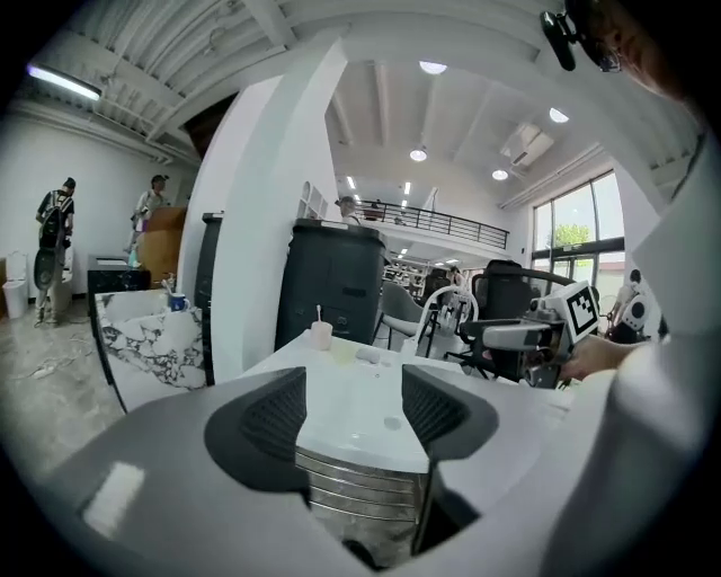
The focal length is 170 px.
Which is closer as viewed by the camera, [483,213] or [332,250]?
[332,250]

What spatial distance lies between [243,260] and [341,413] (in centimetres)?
60.9

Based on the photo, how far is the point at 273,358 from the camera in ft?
1.630

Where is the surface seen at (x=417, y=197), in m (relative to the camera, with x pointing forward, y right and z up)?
(6.518, 2.587, 3.736)

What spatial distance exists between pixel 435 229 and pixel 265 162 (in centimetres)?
712.5

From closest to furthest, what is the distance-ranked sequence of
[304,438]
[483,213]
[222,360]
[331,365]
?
[304,438], [331,365], [222,360], [483,213]

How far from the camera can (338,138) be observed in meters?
5.415

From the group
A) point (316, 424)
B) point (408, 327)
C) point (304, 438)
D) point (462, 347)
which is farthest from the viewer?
point (462, 347)

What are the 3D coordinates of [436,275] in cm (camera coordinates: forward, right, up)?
(312.3, 156.0, 19.6)

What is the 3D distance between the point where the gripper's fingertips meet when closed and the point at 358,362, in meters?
0.547

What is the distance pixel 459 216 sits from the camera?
20.444ft

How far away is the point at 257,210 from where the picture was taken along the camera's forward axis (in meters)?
0.560

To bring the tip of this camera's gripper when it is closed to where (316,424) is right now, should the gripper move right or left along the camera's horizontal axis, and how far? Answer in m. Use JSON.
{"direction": "left", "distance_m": 0.093}

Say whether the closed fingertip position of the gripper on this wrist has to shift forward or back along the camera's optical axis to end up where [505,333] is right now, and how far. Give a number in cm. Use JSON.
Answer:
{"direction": "forward", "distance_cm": 5.6}

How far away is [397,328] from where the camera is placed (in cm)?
136.4

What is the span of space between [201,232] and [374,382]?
4.946ft

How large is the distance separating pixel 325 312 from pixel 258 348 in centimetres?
36.9

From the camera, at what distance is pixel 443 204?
20.678 ft

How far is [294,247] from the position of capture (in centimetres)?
85.8

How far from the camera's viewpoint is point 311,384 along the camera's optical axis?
0.420 metres

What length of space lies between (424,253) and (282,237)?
7.144 meters

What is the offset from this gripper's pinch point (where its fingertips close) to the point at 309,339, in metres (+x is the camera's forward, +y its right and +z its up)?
(0.574, -0.207, -0.176)

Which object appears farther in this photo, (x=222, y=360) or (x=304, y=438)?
(x=222, y=360)

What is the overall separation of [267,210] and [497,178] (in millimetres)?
7592

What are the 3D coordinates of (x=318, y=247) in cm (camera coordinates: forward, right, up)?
(84.0, -19.4, 19.5)

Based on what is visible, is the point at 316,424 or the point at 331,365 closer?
the point at 316,424

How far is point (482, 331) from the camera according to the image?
19.4cm
